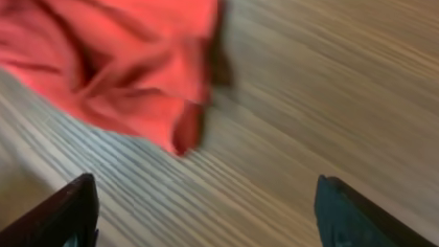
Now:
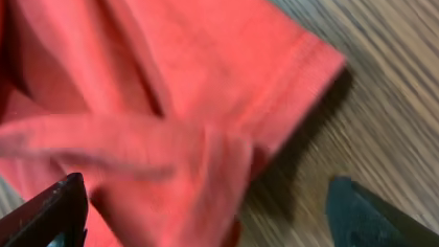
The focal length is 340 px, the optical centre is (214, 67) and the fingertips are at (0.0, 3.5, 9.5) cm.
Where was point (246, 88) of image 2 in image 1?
[189, 23]
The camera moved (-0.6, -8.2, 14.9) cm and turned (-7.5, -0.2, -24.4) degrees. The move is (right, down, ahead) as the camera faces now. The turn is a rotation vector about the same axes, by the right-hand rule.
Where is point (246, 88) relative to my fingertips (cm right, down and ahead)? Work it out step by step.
Match in image 1: (189, 23)
Lens distortion: small
Corrected for the turn = (189, 23) rotated by (7.5, 0.2, 24.4) degrees = (220, -28)
Disparity in y = -28 - 88 = -116 px
Pixels from centre = -28 - 67 = -95 px
Depth = (focal length · move down - pixels from centre · move ahead) / disparity = (340 · (-8.2) - (-95) · 14.9) / (-116) = (-2788 - (-1415.5)) / (-116) = -1372.5 / (-116) = 11.8 cm
Right of the camera = (x - centre x) · depth / focal length = (246 - 214) · 11.8 / 340 = 1.1 cm
Down from the camera = (y - centre y) · depth / focal length = (88 - 67) · 11.8 / 340 = 0.7 cm
Offset = (right, down, depth) - fingertips = (1.1, 0.7, 11.8) - (0.0, 3.5, 9.5) = (1.1, -2.8, 2.3) cm
Between the fingers? no
